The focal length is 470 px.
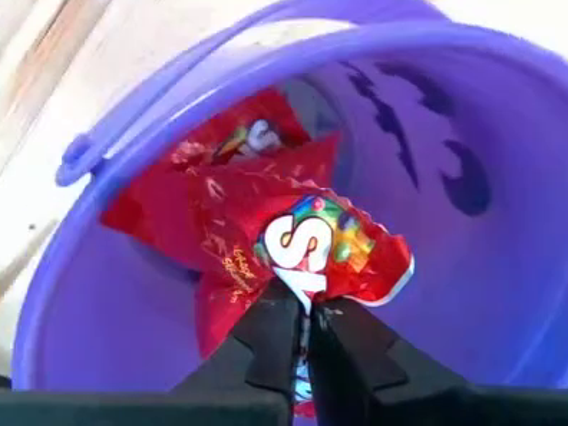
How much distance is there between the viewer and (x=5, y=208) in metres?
0.176

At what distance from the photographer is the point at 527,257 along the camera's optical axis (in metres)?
0.141

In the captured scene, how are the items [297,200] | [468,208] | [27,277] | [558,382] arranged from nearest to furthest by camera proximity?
[297,200] → [558,382] → [468,208] → [27,277]

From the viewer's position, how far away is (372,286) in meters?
0.104

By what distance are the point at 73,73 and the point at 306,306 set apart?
0.129 m

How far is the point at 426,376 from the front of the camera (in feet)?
0.205

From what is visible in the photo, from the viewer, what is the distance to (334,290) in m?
0.096

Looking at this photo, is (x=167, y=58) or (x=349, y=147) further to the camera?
(x=349, y=147)

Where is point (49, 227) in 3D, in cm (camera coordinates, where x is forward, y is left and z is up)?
(18.5, 9.6, -0.6)

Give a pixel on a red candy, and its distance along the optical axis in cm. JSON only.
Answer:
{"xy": [323, 245], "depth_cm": 10.0}

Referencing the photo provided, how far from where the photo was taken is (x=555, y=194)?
5.00 inches

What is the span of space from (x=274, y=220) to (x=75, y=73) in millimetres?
110

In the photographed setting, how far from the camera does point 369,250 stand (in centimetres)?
10.4

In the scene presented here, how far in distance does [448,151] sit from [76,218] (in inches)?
4.82

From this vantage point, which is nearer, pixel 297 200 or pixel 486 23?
pixel 297 200

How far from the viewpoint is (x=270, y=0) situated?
6.89 inches

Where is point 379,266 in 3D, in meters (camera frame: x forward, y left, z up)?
(0.105, -0.021, -0.012)

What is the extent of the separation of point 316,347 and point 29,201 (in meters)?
0.145
